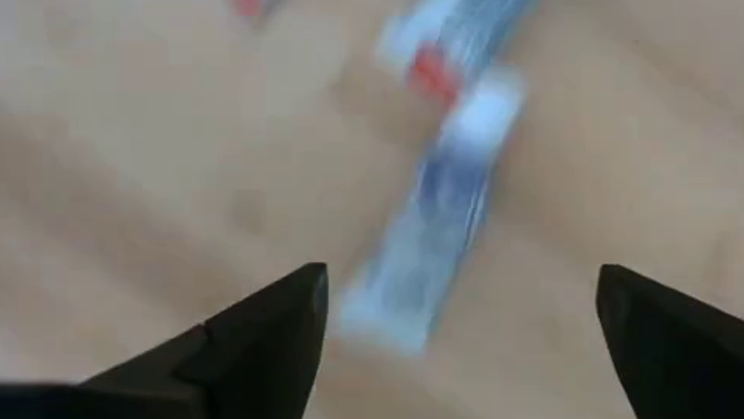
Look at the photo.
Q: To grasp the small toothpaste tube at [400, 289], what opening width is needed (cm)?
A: Edge to edge, the small toothpaste tube at [400, 289] spans 2.6 centimetres.
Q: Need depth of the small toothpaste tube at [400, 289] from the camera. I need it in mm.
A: The camera is separated from the small toothpaste tube at [400, 289] by 172 millimetres.
